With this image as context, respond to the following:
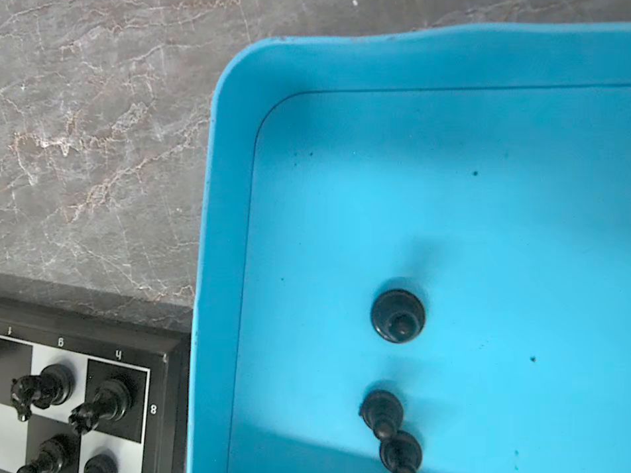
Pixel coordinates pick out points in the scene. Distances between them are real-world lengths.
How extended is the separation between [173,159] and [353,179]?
0.083 m

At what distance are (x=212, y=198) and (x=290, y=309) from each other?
0.068 metres

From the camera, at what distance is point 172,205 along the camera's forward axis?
20.2 cm

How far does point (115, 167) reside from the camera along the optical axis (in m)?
0.206

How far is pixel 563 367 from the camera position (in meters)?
0.181

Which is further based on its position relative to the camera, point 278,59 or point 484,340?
point 484,340

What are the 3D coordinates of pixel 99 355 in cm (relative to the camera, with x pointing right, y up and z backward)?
(-10.0, -5.1, -18.7)

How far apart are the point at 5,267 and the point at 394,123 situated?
0.206 m

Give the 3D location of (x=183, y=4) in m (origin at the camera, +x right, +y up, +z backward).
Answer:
(-0.062, 0.101, -0.203)

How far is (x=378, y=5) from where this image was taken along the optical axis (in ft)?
0.635

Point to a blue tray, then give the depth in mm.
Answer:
(561, 56), 149 mm

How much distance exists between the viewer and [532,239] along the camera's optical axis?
18.3cm

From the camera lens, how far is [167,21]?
0.204 m

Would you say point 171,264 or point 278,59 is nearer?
point 278,59

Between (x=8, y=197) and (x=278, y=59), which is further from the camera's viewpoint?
(x=8, y=197)

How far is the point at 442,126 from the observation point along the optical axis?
0.612 feet

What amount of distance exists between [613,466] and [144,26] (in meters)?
0.252

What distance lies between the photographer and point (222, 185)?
0.150m
